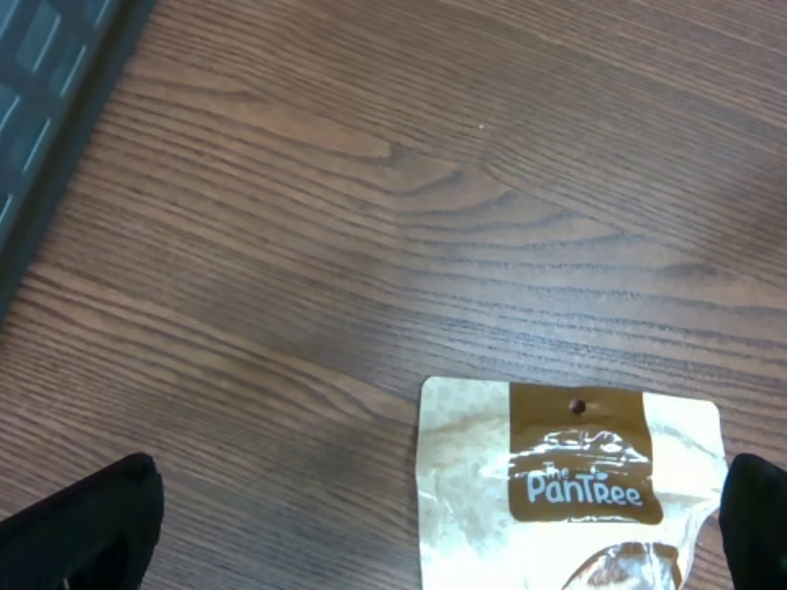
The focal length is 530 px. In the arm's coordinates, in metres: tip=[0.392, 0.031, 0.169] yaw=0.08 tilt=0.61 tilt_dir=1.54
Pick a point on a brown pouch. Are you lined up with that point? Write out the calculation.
Brown pouch: pixel (571, 474)
Where the gripper would land, going straight down: (404, 413)
Offset right in the picture: about 0.076 m
Offset up in the picture: about -0.026 m
Picture right, in the arm's axes = (cos(yaw), sin(yaw)) = (cos(0.08), sin(0.08)) = (0.997, 0.080)
Picture up, in the arm's axes = (-sin(yaw), cos(yaw)) = (-0.080, 0.997)
Move = offset right * picture right + offset up * picture up = 0.076 * (0.997, 0.080) + (-0.026) * (-0.080, 0.997) = (0.078, -0.020) m
Goal = tip + move = (0.392, 0.031) + (0.078, -0.020) = (0.470, 0.011) m
Length of the move = sqrt(0.078^2 + (-0.020)^2) = 0.081 m
Lined up (within 0.02 m)? 0.081 >= 0.02, so no
